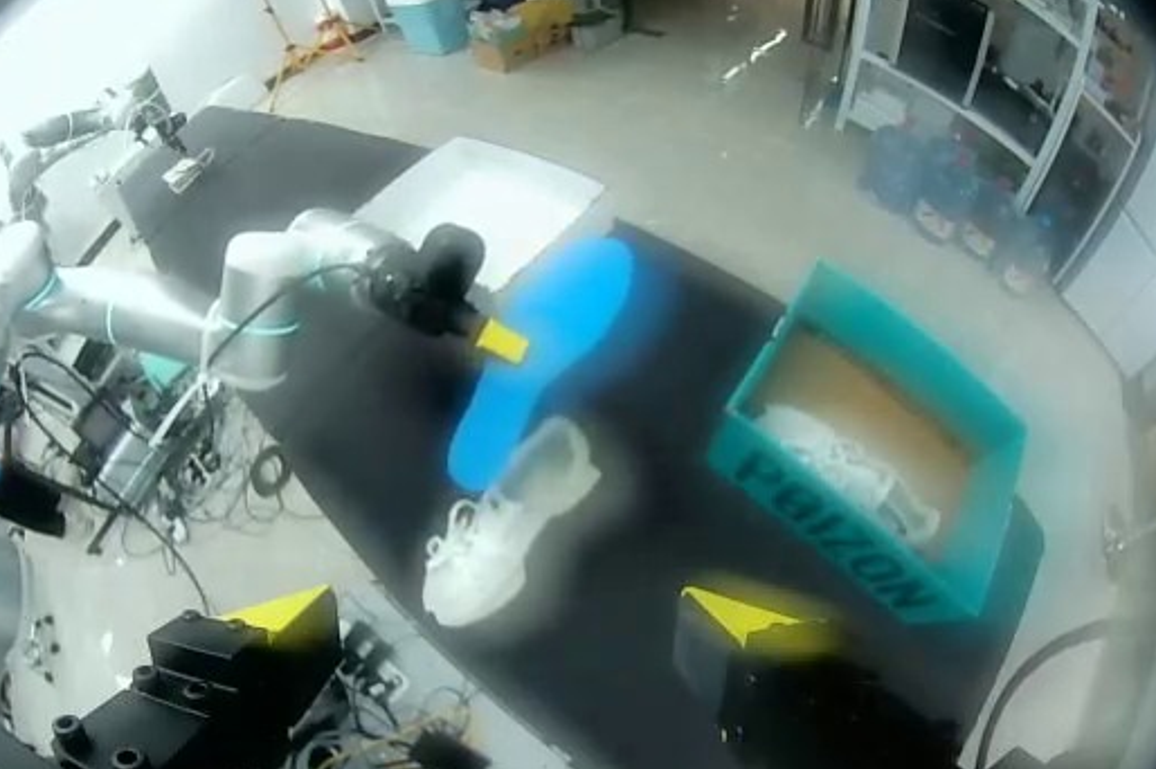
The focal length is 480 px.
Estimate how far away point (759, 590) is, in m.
0.511
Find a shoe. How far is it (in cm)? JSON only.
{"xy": [475, 574], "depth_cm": 51.8}
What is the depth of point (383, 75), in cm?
301.0
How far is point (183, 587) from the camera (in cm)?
151.0
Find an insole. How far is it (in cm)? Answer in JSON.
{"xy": [570, 295], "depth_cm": 39.5}
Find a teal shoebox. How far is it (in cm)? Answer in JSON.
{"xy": [846, 360], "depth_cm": 59.0}
